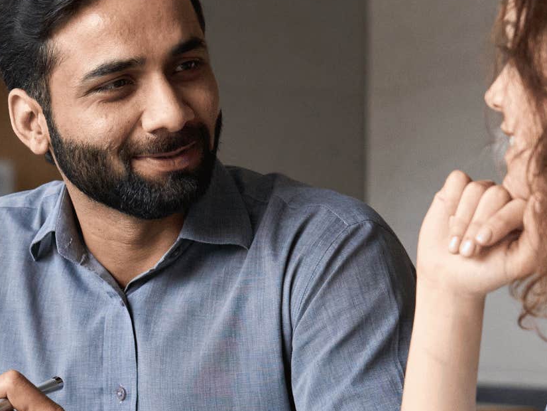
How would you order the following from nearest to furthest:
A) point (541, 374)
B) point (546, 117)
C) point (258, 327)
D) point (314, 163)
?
point (546, 117), point (258, 327), point (541, 374), point (314, 163)

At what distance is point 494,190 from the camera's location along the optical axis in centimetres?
121

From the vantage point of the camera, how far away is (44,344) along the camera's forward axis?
1.77m

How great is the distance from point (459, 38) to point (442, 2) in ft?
0.72

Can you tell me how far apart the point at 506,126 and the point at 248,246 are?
0.59 m

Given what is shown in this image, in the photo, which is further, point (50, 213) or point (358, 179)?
point (358, 179)

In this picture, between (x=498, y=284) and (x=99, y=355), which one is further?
(x=99, y=355)

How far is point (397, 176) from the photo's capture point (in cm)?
565

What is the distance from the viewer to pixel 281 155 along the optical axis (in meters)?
5.78

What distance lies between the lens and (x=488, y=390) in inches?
192

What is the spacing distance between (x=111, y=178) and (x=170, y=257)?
0.13 meters

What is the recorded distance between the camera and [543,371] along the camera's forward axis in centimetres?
479

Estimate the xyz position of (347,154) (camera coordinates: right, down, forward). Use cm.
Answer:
(33, -23, 588)

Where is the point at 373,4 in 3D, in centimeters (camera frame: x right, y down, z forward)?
(45, -90, 592)

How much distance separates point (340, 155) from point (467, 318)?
464 centimetres

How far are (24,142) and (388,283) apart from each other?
686 millimetres

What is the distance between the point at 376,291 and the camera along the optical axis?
1.65 m

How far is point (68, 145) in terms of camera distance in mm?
1807

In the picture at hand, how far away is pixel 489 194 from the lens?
1202mm

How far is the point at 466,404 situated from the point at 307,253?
1.53 feet

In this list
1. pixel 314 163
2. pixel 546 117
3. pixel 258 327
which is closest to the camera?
pixel 546 117

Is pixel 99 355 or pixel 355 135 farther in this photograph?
pixel 355 135

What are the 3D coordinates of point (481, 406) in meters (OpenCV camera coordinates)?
(0.70, 0.68, 4.44)
